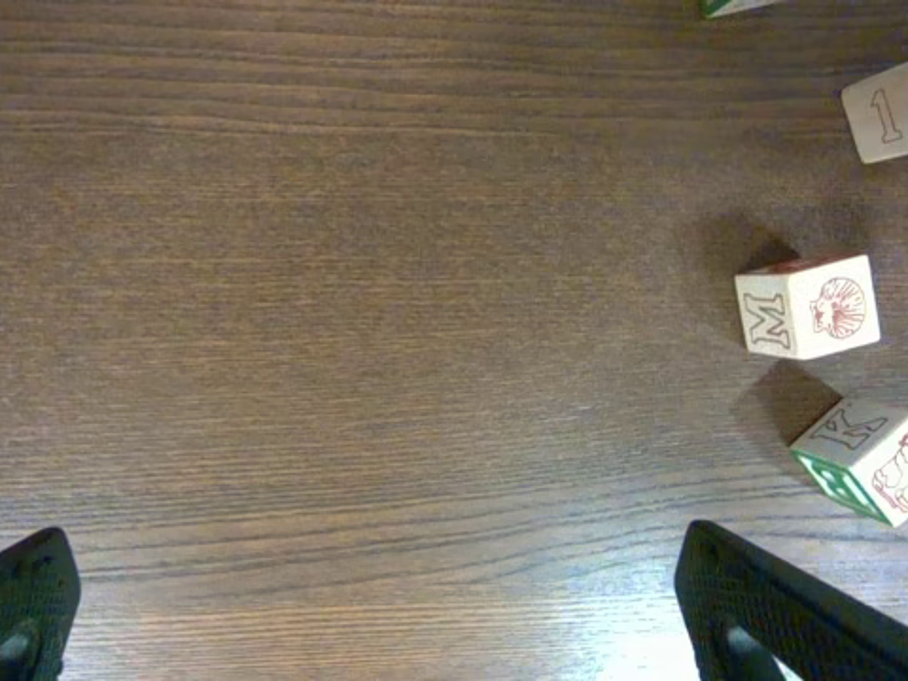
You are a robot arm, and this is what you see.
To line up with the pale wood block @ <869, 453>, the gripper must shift right.
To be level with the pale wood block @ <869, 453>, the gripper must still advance 0.103m.
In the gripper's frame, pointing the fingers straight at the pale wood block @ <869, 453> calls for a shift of 0.170m right and 0.056m down.
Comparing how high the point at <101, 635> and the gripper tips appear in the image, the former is lower.
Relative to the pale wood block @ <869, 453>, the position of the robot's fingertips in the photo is lower.
